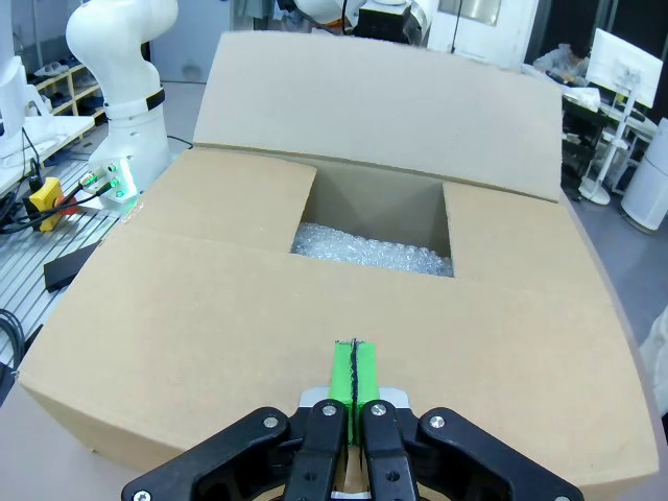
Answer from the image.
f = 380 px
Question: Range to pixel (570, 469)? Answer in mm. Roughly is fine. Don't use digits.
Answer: One hundred twenty-eight millimetres.

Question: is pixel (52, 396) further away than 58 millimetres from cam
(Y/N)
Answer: Y.

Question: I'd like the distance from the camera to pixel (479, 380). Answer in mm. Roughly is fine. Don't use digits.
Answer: One hundred sixty-three millimetres.

